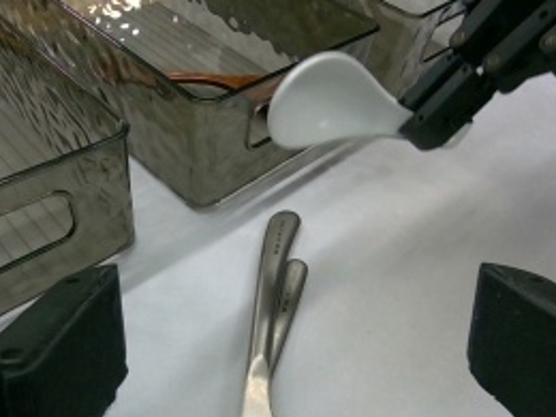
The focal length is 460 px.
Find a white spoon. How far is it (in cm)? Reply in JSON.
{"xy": [332, 103], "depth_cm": 20.3}
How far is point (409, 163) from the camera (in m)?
0.334
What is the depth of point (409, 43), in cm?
32.7
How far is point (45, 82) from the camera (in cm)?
25.1
